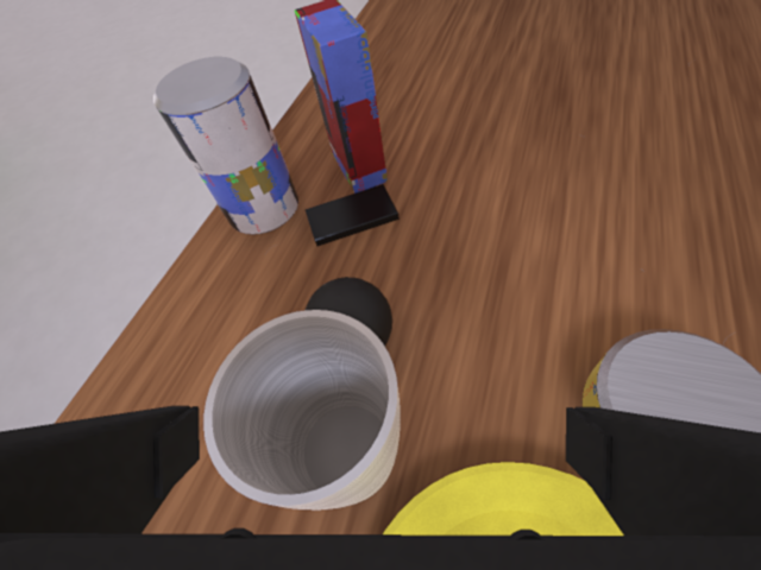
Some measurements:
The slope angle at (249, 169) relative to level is 90 deg.
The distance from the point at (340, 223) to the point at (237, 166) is 9 centimeters.
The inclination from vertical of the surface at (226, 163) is 0 deg.
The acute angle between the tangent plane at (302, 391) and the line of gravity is 7 deg.
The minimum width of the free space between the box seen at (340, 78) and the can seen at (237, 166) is 5 centimeters.
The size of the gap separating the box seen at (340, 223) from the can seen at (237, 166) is 1 centimeter.
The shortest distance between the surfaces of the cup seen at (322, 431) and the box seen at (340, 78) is 18 centimeters.
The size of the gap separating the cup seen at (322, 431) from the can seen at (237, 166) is 16 centimeters.
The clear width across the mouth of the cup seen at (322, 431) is 7 centimeters.
